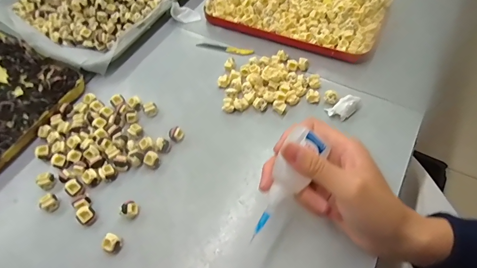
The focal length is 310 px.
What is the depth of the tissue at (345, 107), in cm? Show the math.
Edge pixels: (330, 116), (359, 97)
Actual size parallel to the image plane ≈ 4.0 cm
Apparent size = sqrt((359 - 330)^2 + (116 - 97)^2) = 35 px
Depth = focal length * actual size / apparent size = 310 * 4.0 / 35 = 35.4 cm
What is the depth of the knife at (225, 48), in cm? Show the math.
Edge pixels: (196, 44), (253, 53)
Actual size parallel to the image plane ≈ 8.0 cm
Apparent size = sqrt((253 - 196)^2 + (53 - 44)^2) = 58 px
Depth = focal length * actual size / apparent size = 310 * 8.0 / 58 = 42.8 cm
